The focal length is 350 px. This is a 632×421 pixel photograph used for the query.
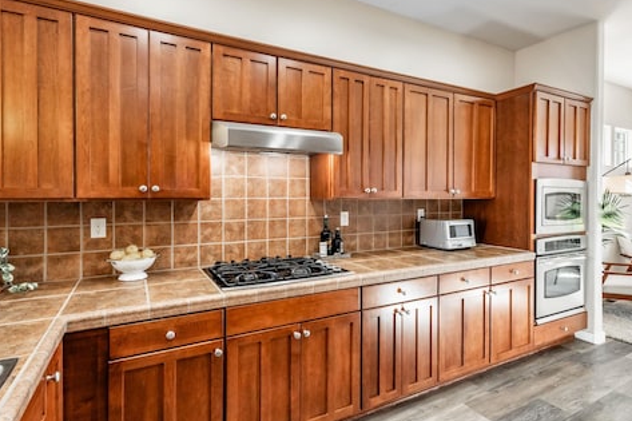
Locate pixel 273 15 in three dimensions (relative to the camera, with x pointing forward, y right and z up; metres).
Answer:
(2.48, -0.32, 1.43)

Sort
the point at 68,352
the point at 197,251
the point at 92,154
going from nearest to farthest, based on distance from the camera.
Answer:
the point at 68,352, the point at 92,154, the point at 197,251

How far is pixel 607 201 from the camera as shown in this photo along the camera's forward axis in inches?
197

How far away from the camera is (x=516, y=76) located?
3.91 m

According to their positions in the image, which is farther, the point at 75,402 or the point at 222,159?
the point at 222,159

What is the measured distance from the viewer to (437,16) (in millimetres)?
3123

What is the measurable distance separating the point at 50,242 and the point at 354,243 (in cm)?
209

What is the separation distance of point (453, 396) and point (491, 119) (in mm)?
2332

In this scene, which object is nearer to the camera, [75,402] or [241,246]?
[75,402]

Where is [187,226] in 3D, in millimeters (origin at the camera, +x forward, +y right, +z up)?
(2208, -845, -103)

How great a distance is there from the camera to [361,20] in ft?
9.47

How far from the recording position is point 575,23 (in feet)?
10.9

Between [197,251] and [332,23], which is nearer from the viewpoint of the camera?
[197,251]

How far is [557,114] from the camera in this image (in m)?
3.16

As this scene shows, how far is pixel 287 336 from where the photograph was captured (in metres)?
1.88

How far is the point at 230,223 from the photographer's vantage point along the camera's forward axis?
7.74ft

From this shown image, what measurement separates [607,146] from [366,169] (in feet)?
16.0

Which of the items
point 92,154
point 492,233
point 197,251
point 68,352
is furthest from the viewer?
point 492,233

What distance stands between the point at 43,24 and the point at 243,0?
129 cm

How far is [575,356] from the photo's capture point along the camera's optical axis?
10.6 feet

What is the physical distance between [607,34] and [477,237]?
2482mm

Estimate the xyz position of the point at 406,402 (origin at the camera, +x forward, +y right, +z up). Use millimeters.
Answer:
(2449, 609, -1312)

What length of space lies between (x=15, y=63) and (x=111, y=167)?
1.98 ft
